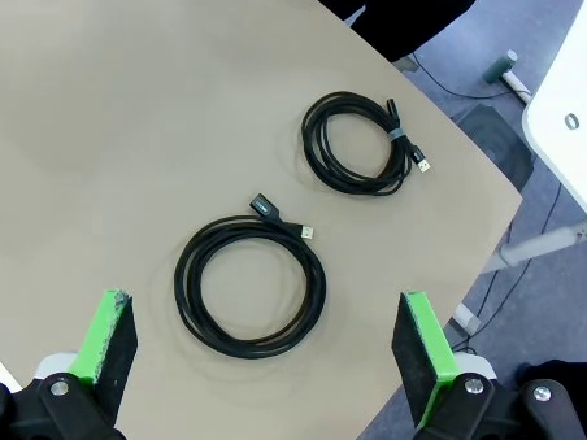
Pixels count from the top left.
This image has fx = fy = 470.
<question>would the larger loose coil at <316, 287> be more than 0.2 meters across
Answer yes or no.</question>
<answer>No</answer>
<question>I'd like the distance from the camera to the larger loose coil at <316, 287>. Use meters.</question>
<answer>0.478 meters</answer>
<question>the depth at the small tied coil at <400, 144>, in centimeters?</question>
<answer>54.9 centimeters</answer>
